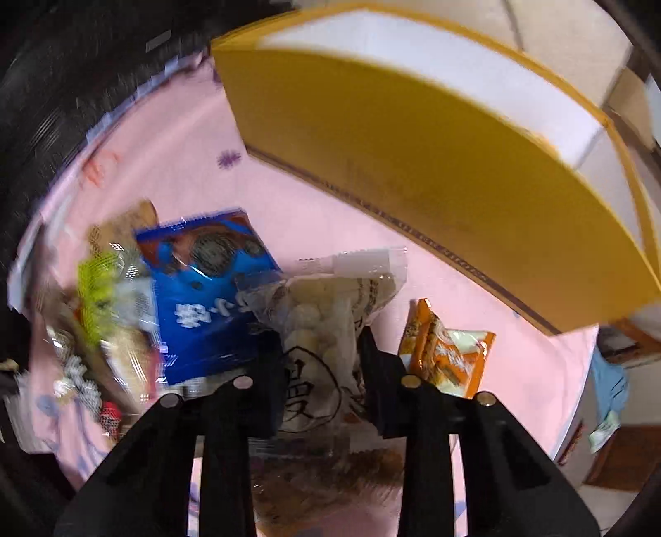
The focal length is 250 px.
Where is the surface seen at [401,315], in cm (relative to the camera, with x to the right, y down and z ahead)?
(4.9, 3.0, 16.4)

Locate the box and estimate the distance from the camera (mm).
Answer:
[413,144], 108 mm

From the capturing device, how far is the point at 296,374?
0.10m

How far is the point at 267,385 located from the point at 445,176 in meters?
0.12

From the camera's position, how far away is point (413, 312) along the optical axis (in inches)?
6.48

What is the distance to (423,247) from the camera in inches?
7.00

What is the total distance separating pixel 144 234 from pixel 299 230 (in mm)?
113

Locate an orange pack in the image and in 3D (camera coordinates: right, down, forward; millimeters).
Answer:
(446, 351), at (66, 45, 126)

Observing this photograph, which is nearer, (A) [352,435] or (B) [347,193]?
(A) [352,435]

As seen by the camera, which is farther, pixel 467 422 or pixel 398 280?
pixel 398 280

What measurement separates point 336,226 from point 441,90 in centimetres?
12.8

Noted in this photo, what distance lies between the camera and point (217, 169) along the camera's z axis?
0.721ft

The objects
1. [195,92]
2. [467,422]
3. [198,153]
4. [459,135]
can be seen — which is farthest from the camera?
[195,92]

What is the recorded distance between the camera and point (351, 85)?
96 millimetres

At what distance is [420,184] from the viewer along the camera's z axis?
5.05 inches

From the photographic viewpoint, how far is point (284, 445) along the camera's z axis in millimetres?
88

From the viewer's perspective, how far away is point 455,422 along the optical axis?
65 millimetres

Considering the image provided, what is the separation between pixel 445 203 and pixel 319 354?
4.04 inches

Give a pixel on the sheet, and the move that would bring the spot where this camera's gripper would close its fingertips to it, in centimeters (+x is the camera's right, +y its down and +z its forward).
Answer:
(330,215), offset (0.1, -7.9, 6.4)

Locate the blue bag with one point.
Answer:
(206, 289)

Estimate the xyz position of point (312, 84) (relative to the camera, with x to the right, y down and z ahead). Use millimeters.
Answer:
(-8, -98, 108)
